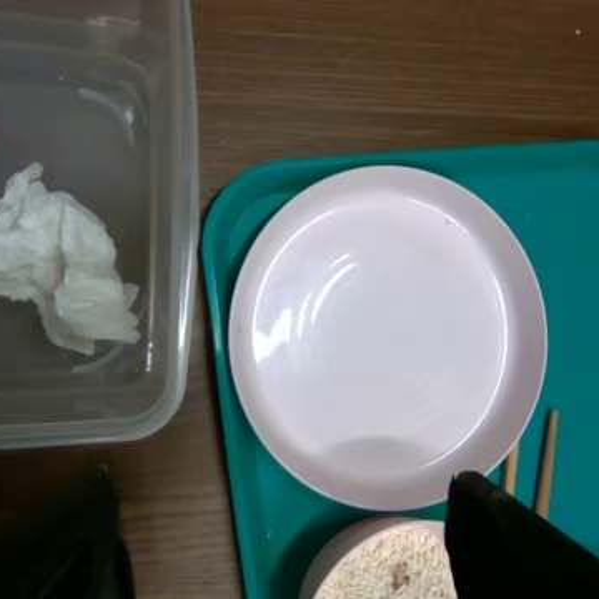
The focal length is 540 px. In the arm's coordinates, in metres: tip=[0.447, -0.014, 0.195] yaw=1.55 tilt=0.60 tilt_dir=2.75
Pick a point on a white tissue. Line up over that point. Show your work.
White tissue: pixel (34, 255)
Going straight down, the gripper lands at: (192, 398)
Gap right in the image ≈ -0.073 m
Gap up in the image ≈ 0.065 m
Image right, in the arm's axes = (cos(yaw), sin(yaw)) = (cos(1.55), sin(1.55)) = (0.021, 1.000)
Image up, in the arm's axes = (-sin(yaw), cos(yaw)) = (-1.000, 0.021)
Move = gap right × image right + gap up × image up = -0.073 × (0.021, 1.000) + 0.065 × (-1.000, 0.021) = (-0.067, -0.072) m
New position = tip + move = (0.447, -0.014) + (-0.067, -0.072) = (0.380, -0.086) m
Length of the move = √((-0.067)² + (-0.072)²) = 0.098 m
Already lined up (within 0.02 m)? 0.098 ≥ 0.02, so no
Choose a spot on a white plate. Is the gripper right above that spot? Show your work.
White plate: pixel (388, 331)
Going straight down, the gripper lands at: (192, 398)
Gap right in the image ≈ 0.109 m
Gap up in the image ≈ 0.037 m
Image right, in the arm's axes = (cos(yaw), sin(yaw)) = (cos(1.55), sin(1.55)) = (0.021, 1.000)
Image up, in the arm's axes = (-sin(yaw), cos(yaw)) = (-1.000, 0.021)
Move = gap right × image right + gap up × image up = 0.109 × (0.021, 1.000) + 0.037 × (-1.000, 0.021) = (-0.035, 0.110) m
New position = tip + move = (0.447, -0.014) + (-0.035, 0.110) = (0.412, 0.096) m
Length of the move = √((-0.035)² + 0.110²) = 0.115 m
Lined up (within 0.02 m)? 0.115 ≥ 0.02, so no
